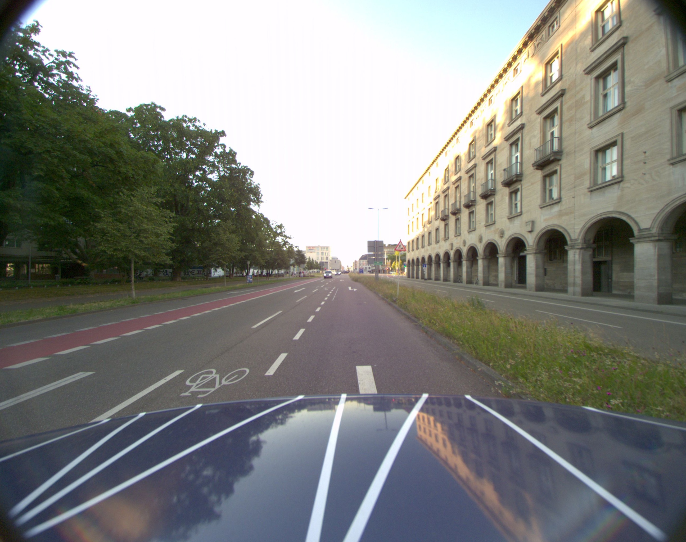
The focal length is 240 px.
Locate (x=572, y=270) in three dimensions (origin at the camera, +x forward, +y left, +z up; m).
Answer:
(15.68, -14.83, 0.19)

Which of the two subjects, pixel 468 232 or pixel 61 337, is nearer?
pixel 61 337

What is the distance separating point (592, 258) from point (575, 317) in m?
12.9

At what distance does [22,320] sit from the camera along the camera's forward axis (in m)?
8.84

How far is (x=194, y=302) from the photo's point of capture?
1451cm

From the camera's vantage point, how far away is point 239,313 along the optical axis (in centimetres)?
1013

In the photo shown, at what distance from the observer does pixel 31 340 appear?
21.6ft

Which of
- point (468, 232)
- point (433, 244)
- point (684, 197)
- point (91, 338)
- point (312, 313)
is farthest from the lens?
point (433, 244)

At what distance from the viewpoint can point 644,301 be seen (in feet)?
38.9

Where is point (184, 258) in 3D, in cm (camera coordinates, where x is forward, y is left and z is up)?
(2674, 1779, 163)

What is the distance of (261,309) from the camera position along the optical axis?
11044 millimetres

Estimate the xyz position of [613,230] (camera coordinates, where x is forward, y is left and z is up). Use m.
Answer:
(16.39, -18.29, 2.96)

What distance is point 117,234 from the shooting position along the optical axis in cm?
1292

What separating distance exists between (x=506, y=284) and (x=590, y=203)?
30.8 feet

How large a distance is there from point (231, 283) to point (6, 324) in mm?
25808

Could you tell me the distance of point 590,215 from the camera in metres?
14.5

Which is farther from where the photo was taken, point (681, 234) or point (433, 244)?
point (433, 244)

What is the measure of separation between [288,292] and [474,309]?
14.8 m

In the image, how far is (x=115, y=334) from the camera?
691cm

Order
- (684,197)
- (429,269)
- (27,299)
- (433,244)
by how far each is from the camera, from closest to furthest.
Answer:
(684,197), (27,299), (433,244), (429,269)

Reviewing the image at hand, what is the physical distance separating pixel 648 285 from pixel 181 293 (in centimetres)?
2883

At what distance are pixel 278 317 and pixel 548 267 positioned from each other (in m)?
24.4

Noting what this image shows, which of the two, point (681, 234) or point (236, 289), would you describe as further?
point (236, 289)
